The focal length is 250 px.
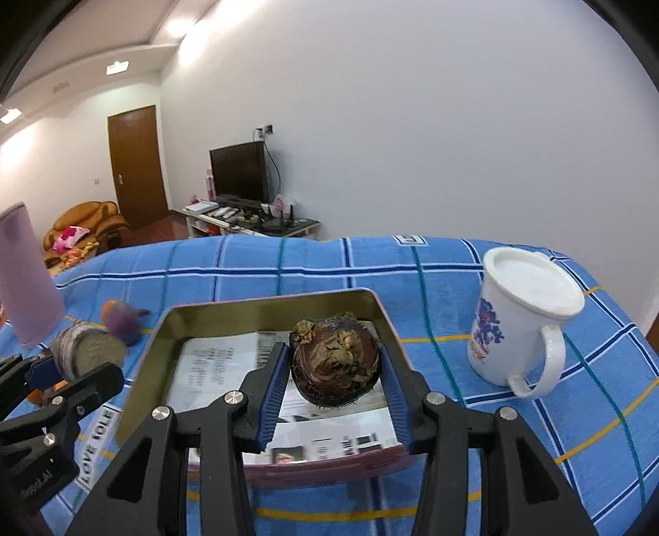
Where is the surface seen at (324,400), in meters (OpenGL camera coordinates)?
(-0.003, -0.051, -0.104)

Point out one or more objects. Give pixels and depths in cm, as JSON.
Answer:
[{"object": "white mug", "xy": [519, 322], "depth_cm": 14.1}, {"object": "dark brown round fruit", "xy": [335, 365], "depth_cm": 10.1}, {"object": "gold-lined rectangular tin", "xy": [264, 313], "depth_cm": 23.1}]

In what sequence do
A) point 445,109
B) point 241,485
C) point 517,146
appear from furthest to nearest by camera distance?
1. point 445,109
2. point 517,146
3. point 241,485

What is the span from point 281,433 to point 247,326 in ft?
0.372

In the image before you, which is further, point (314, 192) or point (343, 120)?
point (314, 192)

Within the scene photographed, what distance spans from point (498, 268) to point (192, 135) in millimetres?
3230

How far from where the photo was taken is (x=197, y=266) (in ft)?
0.920

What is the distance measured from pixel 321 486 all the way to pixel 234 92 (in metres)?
2.369

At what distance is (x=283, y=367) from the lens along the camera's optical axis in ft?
0.343

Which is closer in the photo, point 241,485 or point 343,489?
point 241,485

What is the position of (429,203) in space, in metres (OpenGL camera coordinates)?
(0.450, 0.375, -1.068)

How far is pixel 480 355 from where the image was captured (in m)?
0.187

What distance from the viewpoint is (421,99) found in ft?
2.777

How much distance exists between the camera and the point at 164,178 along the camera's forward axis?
3.312m

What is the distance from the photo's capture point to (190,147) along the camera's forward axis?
2383 millimetres

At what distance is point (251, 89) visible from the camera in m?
1.425

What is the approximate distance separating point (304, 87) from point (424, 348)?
5.199 ft

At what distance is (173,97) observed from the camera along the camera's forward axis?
2.280 m
